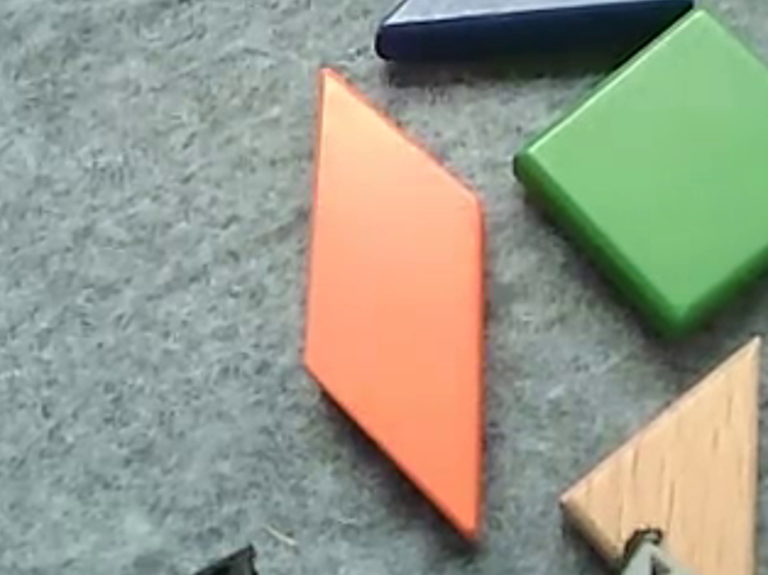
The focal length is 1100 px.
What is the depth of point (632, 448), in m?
0.15
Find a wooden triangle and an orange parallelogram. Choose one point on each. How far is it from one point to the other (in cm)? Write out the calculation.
Wooden triangle: at (688, 490), depth ≈ 14.6 cm
Orange parallelogram: at (397, 285), depth ≈ 15.9 cm
Gap across the image ≈ 4.7 cm
Depth gap = 15.9 - 14.6 = 1.3 cm
Total distance = √(gap across the image² + depth gap²) = √(4.7² + 1.3²) = 4.9 cm
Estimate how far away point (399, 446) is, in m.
0.15
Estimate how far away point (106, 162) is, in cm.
18.5
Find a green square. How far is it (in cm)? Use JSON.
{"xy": [695, 165], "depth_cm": 15.5}
